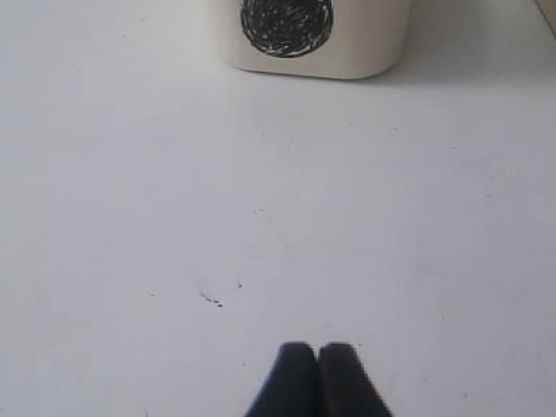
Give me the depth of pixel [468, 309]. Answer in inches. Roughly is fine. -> 13 inches.
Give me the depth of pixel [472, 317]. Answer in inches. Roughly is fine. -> 13 inches.
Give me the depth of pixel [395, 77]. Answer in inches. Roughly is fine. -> 20 inches.
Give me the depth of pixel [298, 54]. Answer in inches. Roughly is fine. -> 19 inches.
